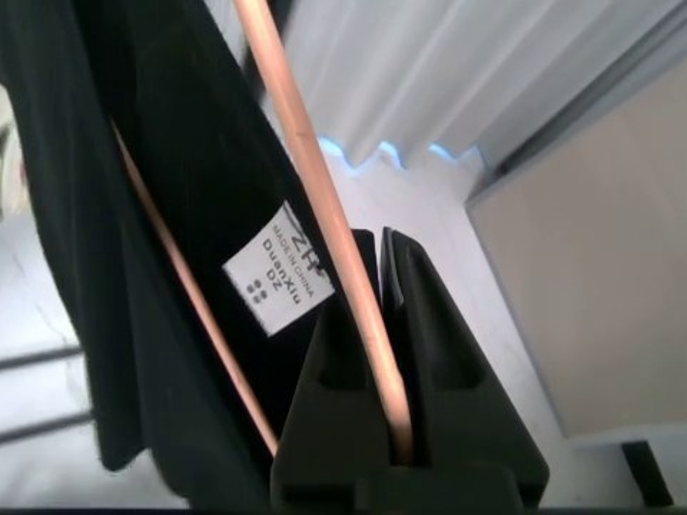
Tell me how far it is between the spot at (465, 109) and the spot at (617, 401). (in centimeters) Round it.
Around 92 cm, point to point.

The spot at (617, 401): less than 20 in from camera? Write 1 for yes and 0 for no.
0

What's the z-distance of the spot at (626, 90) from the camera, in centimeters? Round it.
About 117 cm from the camera.

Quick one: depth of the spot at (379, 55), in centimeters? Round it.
Looks like 113 cm.

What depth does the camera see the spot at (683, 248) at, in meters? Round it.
Estimated at 1.07 m.

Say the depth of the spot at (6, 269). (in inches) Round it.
Roughly 40 in from the viewpoint.

